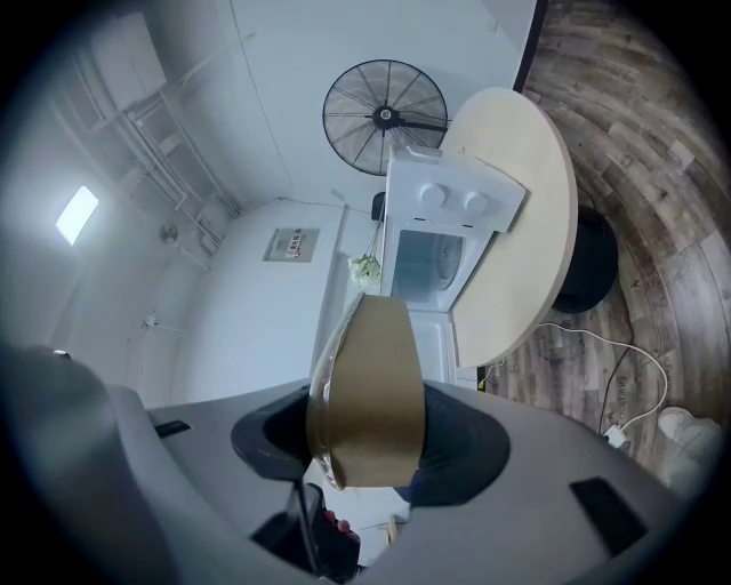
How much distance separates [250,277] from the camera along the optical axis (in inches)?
59.10

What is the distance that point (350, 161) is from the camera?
0.970m

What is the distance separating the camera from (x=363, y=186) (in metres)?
1.642

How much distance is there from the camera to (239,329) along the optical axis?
130.4cm

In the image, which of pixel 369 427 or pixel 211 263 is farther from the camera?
pixel 211 263

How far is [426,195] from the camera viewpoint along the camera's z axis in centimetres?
23.7

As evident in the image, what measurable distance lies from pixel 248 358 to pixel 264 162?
1.963 meters

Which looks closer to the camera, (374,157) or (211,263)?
(374,157)

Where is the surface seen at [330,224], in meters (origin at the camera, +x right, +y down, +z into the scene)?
(-0.408, -0.756, 1.712)

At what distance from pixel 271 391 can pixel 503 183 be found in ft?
1.235

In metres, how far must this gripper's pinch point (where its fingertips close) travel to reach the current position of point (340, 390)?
0.037

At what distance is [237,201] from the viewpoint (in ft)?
5.868

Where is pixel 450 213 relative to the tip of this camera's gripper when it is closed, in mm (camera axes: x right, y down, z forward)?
(149, -199, 161)

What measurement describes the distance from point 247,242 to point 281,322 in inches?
43.79

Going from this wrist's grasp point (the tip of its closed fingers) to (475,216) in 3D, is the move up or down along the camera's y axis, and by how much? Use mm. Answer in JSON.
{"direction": "up", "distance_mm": 197}

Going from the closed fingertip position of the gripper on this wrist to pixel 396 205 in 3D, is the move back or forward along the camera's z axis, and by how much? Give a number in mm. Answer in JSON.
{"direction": "forward", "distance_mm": 162}

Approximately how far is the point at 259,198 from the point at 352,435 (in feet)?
8.508

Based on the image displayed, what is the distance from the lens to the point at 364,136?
878 millimetres

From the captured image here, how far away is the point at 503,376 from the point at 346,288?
4.997 ft

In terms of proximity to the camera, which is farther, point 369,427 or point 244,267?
point 244,267

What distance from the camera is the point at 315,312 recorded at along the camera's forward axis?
136.1 centimetres

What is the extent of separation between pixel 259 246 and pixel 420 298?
180.9 cm

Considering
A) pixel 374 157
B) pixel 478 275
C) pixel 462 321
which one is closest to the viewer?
pixel 478 275

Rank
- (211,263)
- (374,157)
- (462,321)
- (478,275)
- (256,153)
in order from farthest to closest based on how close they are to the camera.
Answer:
1. (211,263)
2. (256,153)
3. (374,157)
4. (462,321)
5. (478,275)

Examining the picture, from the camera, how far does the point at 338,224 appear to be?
1.710 m

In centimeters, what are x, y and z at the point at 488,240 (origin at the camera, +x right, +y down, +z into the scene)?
(26.6, -12.4, 32.9)

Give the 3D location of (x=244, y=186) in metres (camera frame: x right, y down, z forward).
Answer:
(-1.530, -1.347, 1.630)
